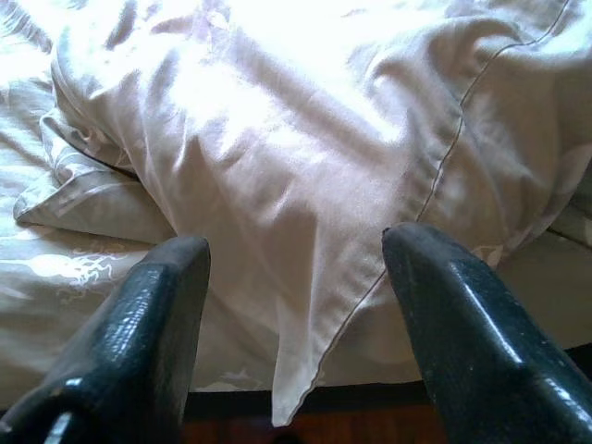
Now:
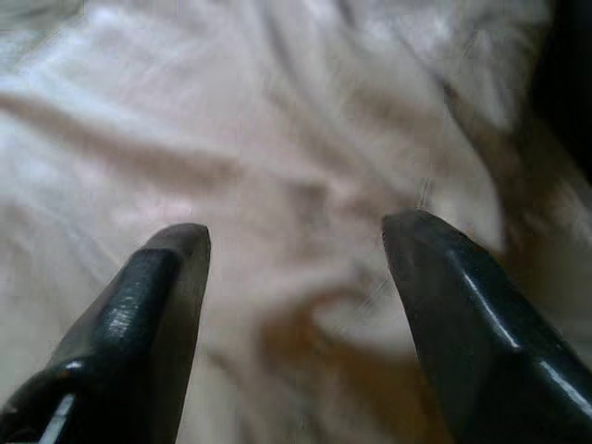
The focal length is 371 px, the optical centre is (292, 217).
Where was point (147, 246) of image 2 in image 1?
on the gripper
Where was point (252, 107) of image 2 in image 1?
out of view
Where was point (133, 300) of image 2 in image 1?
on the gripper
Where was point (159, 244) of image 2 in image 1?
on the gripper
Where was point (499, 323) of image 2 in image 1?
on the gripper
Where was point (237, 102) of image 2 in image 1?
out of view
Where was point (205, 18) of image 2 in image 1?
out of view
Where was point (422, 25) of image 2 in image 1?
out of view
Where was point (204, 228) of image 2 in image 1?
on the gripper
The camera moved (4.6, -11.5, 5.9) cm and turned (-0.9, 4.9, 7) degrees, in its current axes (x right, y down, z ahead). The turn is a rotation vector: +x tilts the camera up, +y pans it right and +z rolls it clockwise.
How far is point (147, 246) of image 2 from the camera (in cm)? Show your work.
Match in image 1: it moves with the camera, so can't triangulate
Depth ≈ 7.6 cm
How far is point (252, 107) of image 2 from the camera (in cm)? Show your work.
Match in image 1: out of view, so can't triangulate
Depth ≈ 17.2 cm
